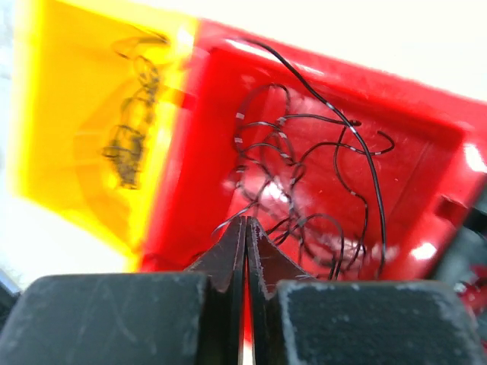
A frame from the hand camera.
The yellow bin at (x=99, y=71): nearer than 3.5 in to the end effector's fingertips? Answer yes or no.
No.

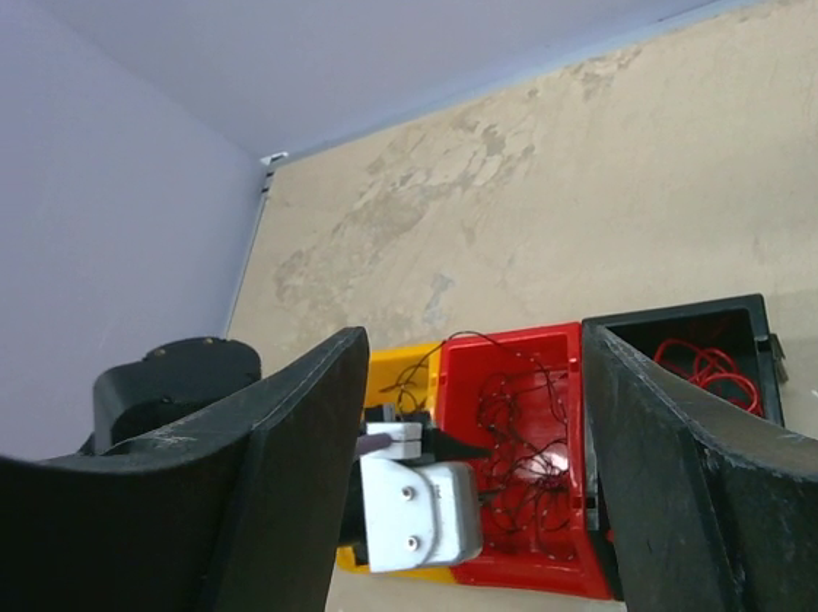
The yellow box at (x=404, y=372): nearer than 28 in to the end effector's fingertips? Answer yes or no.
Yes.

